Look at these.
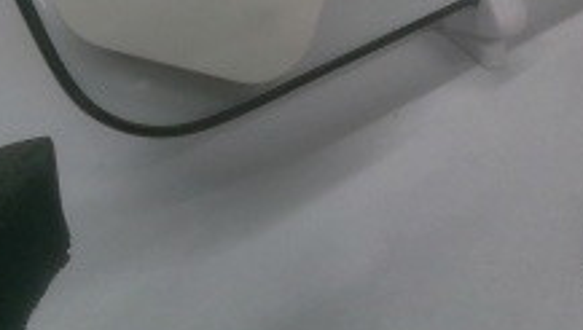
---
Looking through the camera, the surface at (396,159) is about 7.1 inches away.
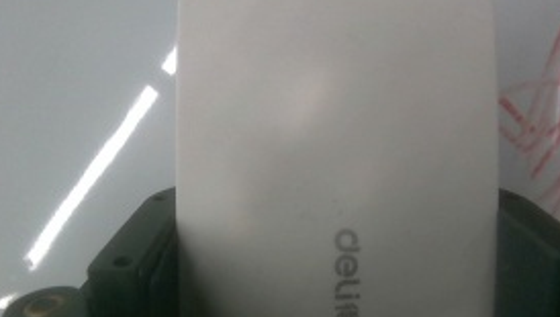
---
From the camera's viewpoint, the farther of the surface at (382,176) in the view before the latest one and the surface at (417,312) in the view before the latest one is the surface at (382,176) in the view before the latest one.
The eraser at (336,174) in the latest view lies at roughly 3.2 inches from the camera.
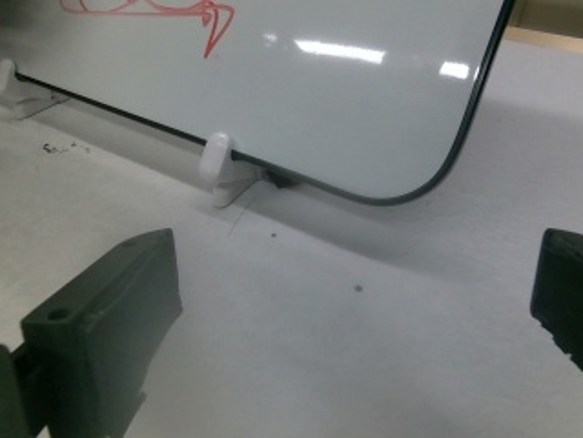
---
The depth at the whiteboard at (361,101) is 6.2 inches.
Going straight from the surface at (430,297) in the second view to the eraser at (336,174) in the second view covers 1.1 inches.
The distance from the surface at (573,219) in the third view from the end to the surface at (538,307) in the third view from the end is 1.2 inches.
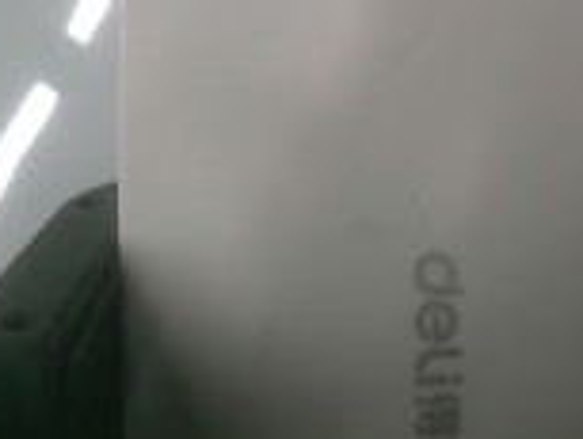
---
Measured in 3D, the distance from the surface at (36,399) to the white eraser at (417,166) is 1.5 inches.
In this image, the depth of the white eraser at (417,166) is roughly 3.1 inches.
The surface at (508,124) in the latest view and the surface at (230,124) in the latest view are 1.1 inches apart.
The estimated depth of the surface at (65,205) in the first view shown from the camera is 6.8 inches.
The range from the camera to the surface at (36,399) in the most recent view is 2.7 inches.
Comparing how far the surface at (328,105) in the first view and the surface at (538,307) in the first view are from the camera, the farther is the surface at (328,105) in the first view.
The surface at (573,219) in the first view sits 6.6 inches from the camera.
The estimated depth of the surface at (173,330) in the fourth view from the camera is 3.2 inches.
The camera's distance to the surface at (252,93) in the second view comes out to 3.2 inches.
